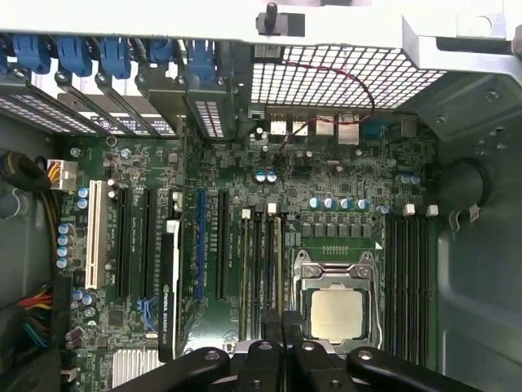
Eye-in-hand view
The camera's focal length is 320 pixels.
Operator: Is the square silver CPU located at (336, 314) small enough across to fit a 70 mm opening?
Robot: Yes
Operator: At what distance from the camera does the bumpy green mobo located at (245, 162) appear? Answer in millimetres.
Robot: Approximately 276 mm
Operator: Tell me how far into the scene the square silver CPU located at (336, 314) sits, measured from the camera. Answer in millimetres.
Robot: Approximately 266 mm
